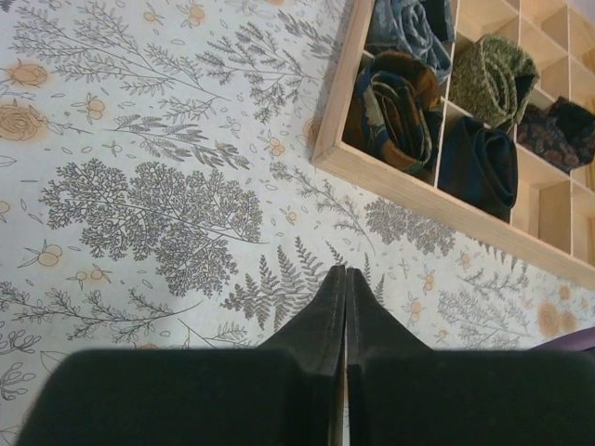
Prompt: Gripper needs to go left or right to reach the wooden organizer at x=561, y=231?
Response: right

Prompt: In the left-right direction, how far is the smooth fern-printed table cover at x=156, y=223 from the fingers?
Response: left 0.149 meters

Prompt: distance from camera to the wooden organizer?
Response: 0.501 meters

